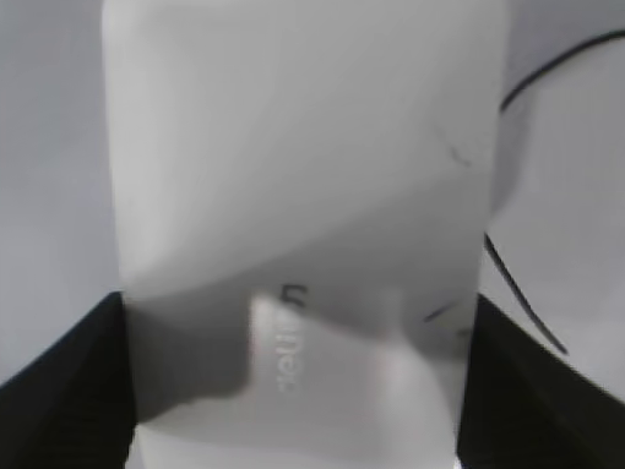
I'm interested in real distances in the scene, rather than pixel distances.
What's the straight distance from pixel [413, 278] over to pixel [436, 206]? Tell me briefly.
Looks like 1.3cm.
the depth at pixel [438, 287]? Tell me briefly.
Approximately 10.0cm.
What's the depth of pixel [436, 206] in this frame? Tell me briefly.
About 9.6cm from the camera.
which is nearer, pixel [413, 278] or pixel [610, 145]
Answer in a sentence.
Pixel [413, 278] sits closer.
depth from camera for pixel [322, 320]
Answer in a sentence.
I'd say 10.3cm.
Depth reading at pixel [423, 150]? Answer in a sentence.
I'd estimate 9.3cm.
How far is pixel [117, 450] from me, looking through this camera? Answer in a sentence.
I'd estimate 10.3cm.
